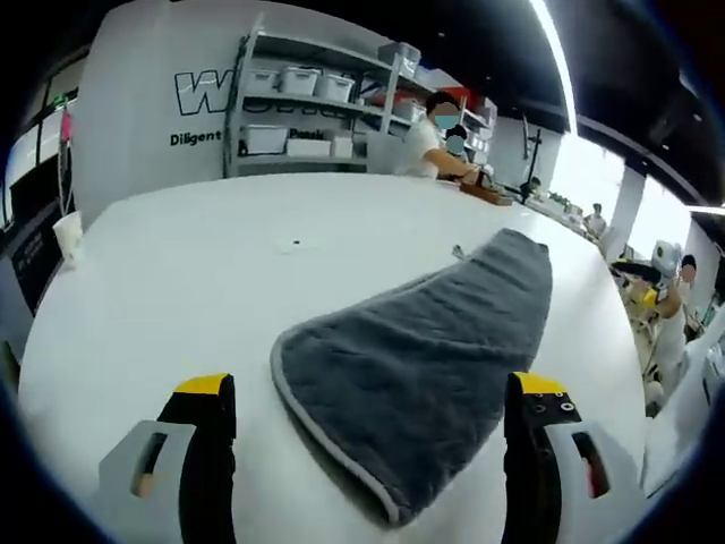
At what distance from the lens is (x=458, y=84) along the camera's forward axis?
346.5cm

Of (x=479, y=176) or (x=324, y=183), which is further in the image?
(x=479, y=176)

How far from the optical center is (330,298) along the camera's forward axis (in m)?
0.248

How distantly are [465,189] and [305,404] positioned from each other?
54.76 inches

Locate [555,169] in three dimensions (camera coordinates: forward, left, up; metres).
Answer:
(4.022, -4.531, 2.434)

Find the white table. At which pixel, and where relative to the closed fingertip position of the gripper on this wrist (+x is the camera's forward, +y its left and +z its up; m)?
[204,272], offset (0.119, 0.195, 0.049)

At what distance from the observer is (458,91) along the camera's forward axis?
140.18 inches

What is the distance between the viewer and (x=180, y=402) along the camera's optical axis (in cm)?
6.3

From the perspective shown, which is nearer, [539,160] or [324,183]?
[324,183]

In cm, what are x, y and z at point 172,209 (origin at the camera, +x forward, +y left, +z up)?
(40.7, 45.0, 14.3)

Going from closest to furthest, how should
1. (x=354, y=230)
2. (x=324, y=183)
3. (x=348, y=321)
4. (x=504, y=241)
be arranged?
(x=348, y=321) → (x=354, y=230) → (x=504, y=241) → (x=324, y=183)

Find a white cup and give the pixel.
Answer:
(68, 236)

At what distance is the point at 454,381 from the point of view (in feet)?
0.552

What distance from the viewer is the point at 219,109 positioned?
1602mm

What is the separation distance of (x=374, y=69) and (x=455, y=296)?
2.877 metres

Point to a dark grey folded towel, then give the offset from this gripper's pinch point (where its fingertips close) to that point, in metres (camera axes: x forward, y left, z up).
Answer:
(419, 363), offset (0.058, -0.046, -0.025)

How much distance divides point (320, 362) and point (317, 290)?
0.341ft

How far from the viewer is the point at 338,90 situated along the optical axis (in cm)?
172.4

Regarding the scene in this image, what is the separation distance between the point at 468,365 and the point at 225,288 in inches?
9.98

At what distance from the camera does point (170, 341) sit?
15.1 centimetres
